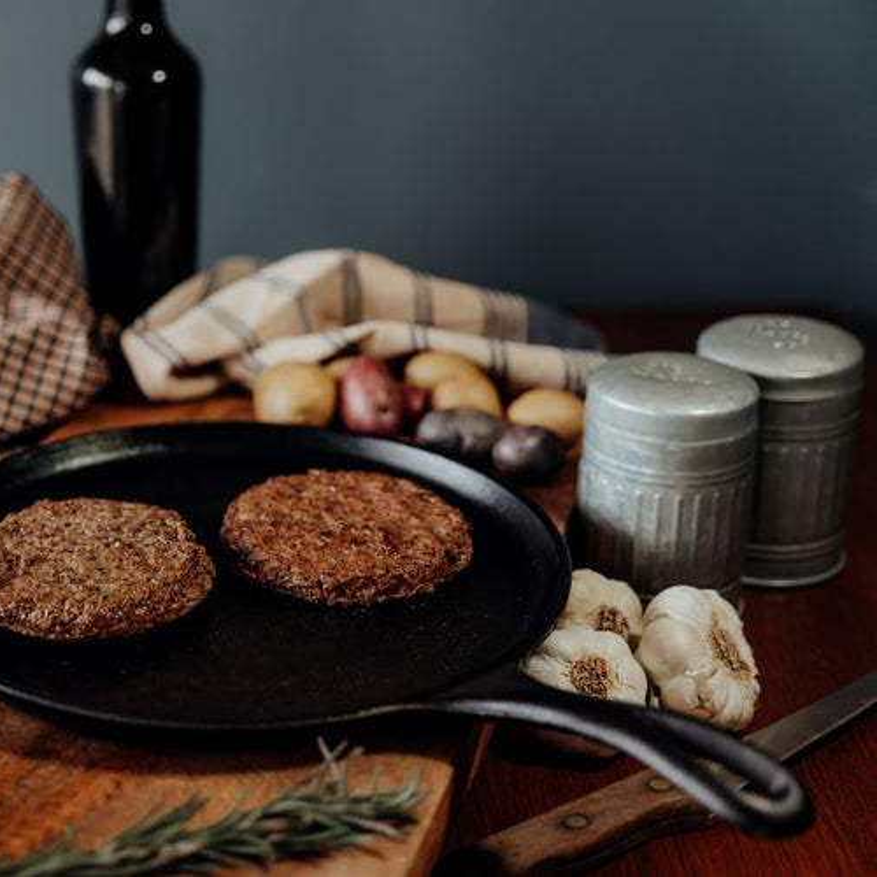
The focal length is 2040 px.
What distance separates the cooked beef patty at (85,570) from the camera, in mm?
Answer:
792 mm
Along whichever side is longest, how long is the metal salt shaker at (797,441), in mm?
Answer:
113 mm
